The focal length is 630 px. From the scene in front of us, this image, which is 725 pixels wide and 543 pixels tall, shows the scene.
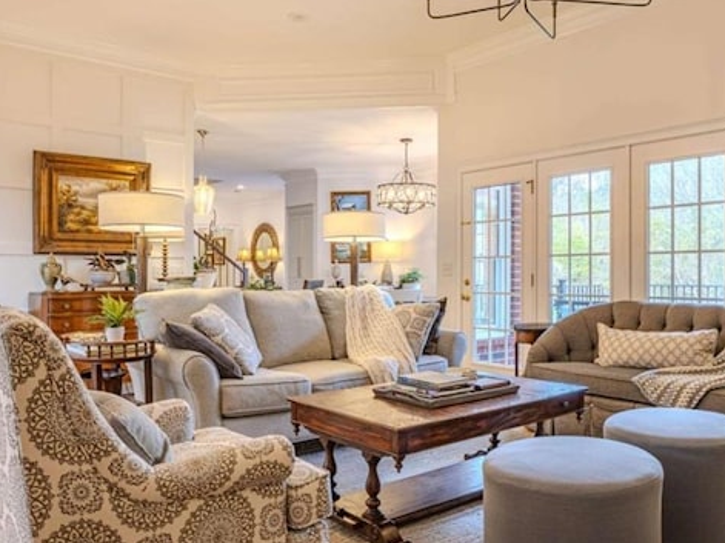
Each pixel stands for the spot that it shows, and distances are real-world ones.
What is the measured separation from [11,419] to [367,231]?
3559 millimetres

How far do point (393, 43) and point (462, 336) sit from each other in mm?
2728

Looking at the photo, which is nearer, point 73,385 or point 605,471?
point 73,385

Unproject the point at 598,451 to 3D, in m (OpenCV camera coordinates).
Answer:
(0.79, 0.60, 2.08)

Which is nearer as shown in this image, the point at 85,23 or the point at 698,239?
the point at 698,239

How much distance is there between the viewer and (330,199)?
9.97m

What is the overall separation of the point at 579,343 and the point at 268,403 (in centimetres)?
213

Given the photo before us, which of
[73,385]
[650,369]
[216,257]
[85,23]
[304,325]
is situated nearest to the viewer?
[73,385]

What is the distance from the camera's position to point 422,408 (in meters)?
2.60

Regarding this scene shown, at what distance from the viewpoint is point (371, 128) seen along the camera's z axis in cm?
721

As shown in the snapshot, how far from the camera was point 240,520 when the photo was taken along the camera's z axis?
1.88m

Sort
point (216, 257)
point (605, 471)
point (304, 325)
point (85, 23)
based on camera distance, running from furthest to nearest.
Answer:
1. point (216, 257)
2. point (85, 23)
3. point (304, 325)
4. point (605, 471)

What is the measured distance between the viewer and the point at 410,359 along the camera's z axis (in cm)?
414

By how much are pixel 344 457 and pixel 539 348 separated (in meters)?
1.52

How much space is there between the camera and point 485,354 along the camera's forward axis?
18.7 feet

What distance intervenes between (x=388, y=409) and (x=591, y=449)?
0.83 meters

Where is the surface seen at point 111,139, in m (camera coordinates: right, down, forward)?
(-2.23, -1.18, 5.74)

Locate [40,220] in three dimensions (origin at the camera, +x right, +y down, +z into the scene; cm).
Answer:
(-263, -42, 530)

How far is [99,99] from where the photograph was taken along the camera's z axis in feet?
18.6

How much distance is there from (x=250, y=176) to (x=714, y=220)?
7.73 m

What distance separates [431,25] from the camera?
518cm

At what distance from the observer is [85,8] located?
492cm

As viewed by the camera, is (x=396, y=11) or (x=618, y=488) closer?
(x=618, y=488)
